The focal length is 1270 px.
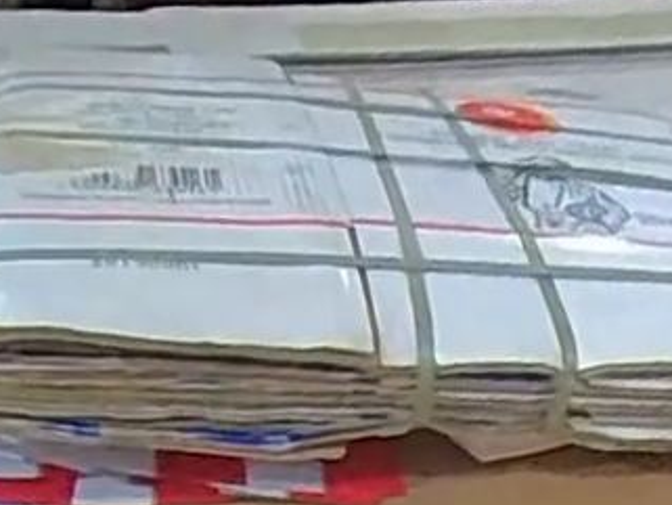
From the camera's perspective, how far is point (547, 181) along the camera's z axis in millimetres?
768

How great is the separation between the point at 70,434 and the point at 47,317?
6.4 cm

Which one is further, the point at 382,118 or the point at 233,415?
the point at 382,118

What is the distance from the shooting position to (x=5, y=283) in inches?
23.48

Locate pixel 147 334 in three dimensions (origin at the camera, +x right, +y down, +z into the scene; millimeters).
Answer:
(-85, 38, 588)

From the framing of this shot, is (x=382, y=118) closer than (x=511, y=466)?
No

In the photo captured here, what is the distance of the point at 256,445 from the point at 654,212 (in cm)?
29.3

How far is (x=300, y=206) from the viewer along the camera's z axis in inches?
27.32

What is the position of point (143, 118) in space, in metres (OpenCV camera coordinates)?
(-0.111, -0.076, 0.770)

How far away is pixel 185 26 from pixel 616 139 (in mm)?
481

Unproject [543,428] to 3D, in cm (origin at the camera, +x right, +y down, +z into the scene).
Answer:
(10.8, 9.1, 64.9)

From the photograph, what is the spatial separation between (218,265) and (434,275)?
0.11 m

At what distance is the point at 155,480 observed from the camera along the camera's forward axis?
2.171 feet

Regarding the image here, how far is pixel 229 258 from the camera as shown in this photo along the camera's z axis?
2.083 ft

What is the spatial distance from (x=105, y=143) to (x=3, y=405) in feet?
0.63

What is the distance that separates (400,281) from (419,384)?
5.8 centimetres

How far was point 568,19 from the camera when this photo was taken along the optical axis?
1.26m

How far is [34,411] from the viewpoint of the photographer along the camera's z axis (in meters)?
0.59

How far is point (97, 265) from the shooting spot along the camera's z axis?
2.016 ft

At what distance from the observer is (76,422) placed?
600mm

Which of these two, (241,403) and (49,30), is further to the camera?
(49,30)

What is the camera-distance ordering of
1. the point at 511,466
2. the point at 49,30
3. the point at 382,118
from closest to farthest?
the point at 511,466 < the point at 382,118 < the point at 49,30

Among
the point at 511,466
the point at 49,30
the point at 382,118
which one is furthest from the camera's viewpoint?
the point at 49,30
